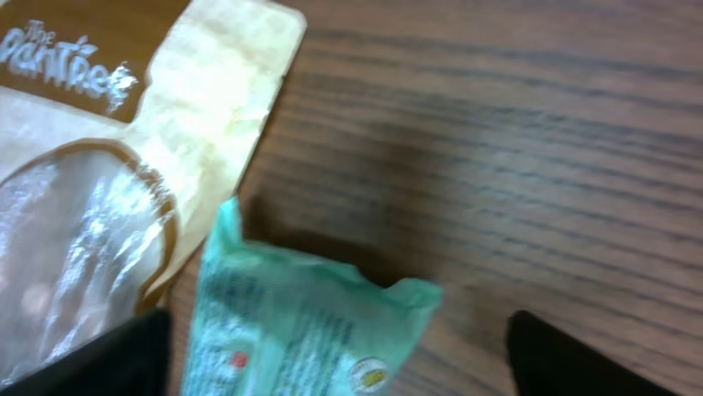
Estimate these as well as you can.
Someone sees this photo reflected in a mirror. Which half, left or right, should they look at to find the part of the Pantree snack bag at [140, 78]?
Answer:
Right.
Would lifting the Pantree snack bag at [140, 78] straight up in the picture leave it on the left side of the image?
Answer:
Yes.
